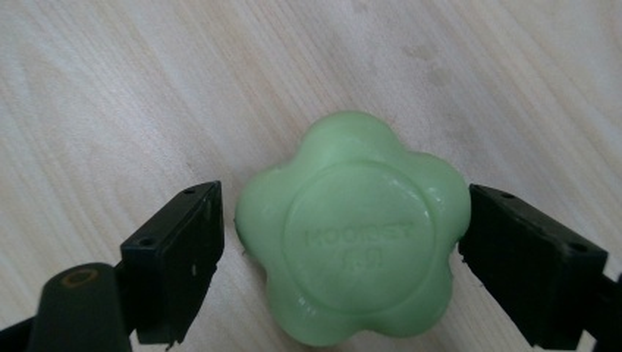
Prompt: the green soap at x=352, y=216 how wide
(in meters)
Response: 0.059 meters

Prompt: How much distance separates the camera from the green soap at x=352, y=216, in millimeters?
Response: 80 millimeters

